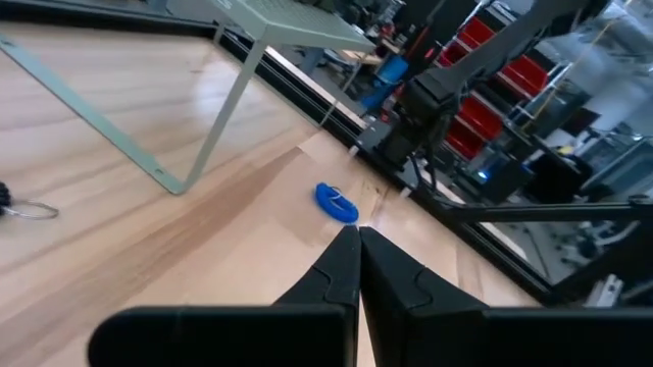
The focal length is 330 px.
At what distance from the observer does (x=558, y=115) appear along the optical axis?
3452 millimetres

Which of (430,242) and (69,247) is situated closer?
(69,247)

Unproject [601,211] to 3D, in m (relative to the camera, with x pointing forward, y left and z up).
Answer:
(0.466, -0.389, -0.036)

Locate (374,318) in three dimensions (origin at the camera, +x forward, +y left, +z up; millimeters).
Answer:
(82, -11, -33)

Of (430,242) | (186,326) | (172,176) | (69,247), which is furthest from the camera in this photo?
(430,242)

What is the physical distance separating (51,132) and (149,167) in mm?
68

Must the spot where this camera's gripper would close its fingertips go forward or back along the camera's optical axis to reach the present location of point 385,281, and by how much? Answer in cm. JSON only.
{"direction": "back", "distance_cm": 3.9}

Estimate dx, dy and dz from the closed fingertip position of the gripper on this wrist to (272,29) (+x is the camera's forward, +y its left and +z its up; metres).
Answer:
(0.091, 0.044, 0.115)

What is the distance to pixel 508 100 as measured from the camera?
3588 mm

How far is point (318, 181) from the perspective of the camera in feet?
1.344

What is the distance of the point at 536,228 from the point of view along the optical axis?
3842 mm

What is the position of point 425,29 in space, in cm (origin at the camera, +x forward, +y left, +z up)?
(353.8, -104.2, 169.7)

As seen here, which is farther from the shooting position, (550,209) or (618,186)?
(618,186)

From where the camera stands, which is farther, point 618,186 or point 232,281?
point 618,186

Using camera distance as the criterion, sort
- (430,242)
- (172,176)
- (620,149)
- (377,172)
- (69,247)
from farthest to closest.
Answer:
(620,149) > (377,172) > (430,242) > (172,176) > (69,247)

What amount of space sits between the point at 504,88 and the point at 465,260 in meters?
3.718

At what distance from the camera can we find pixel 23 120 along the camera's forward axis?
23.2 centimetres

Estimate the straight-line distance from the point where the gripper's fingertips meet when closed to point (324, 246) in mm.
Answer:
219

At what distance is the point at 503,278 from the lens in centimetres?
52.5

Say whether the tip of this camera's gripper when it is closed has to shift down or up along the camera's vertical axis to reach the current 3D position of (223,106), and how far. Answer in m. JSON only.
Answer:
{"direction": "up", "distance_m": 0.074}

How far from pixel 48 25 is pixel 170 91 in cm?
12.2

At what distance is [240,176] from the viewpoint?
32.9 centimetres

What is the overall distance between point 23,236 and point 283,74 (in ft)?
1.494

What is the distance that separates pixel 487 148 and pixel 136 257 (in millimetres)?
3949

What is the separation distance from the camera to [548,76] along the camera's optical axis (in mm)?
3557

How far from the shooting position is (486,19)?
3514 millimetres

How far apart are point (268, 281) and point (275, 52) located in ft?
1.729
